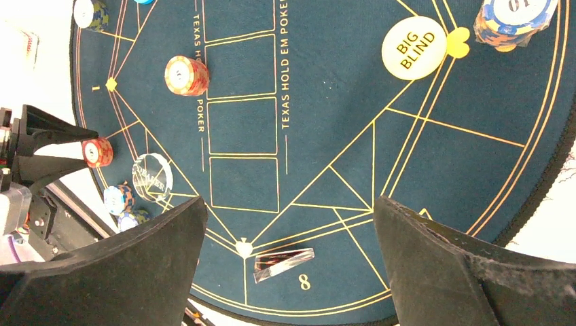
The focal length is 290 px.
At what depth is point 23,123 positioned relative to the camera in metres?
0.296

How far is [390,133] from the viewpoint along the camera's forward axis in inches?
10.34

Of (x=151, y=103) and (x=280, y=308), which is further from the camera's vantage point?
(x=151, y=103)

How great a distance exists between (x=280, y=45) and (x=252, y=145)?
106 mm

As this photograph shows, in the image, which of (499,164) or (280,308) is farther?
(280,308)

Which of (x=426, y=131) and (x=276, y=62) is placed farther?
(x=276, y=62)

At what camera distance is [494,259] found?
6.9 centimetres

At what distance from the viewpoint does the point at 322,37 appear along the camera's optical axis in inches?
10.89

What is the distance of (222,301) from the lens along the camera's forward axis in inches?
14.29

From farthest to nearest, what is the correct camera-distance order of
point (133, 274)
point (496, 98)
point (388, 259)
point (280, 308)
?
point (280, 308) → point (496, 98) → point (388, 259) → point (133, 274)

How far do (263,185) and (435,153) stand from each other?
171mm

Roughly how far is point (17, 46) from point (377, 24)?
582 mm

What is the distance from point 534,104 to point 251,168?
0.255 metres

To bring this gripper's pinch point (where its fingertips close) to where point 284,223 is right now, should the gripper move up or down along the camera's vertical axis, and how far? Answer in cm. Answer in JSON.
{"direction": "down", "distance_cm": 4.3}

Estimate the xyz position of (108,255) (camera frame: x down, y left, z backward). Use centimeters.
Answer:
(2.3, 4.7, -7.5)

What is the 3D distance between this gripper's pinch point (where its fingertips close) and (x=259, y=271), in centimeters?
14.6

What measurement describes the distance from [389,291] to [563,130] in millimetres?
192

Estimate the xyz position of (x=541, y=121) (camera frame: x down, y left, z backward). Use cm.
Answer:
(-3.3, -18.9, -21.8)

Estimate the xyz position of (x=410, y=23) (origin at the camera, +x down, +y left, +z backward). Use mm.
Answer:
(-119, -100, -242)

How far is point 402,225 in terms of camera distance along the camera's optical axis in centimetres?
11.0

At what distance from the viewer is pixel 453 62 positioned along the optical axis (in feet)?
0.777

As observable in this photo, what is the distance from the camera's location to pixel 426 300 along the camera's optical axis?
0.091 meters

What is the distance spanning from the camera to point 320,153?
0.291 meters

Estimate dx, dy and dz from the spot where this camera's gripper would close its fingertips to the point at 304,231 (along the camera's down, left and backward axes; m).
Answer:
(0.050, -0.015, -0.158)

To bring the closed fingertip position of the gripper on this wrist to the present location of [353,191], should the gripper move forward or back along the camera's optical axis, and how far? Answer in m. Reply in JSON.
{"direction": "forward", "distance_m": 0.133}

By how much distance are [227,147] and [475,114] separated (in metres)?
0.243

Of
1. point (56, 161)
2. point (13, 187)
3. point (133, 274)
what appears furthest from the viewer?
point (56, 161)
